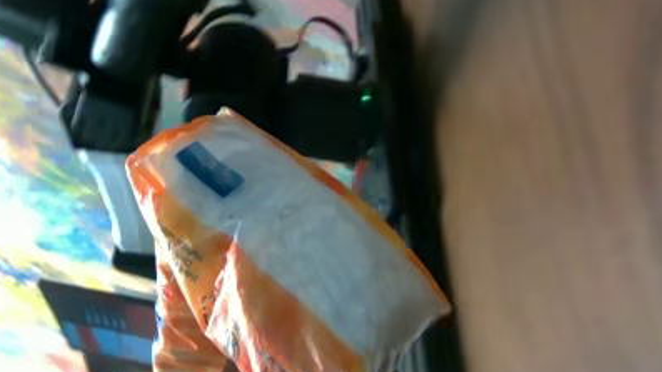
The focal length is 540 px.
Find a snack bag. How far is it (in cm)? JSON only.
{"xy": [310, 292], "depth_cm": 7.4}
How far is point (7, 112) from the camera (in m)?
1.29
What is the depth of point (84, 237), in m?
1.60
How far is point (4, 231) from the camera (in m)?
1.62
